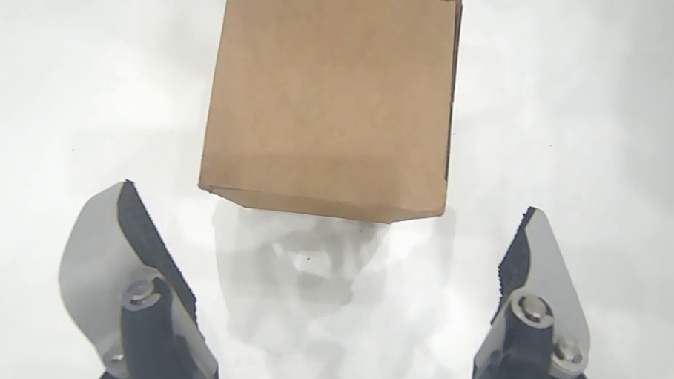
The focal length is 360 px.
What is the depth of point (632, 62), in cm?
23.0
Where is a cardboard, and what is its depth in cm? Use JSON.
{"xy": [334, 89], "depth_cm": 12.0}
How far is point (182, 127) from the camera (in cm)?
19.1
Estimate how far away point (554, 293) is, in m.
0.090
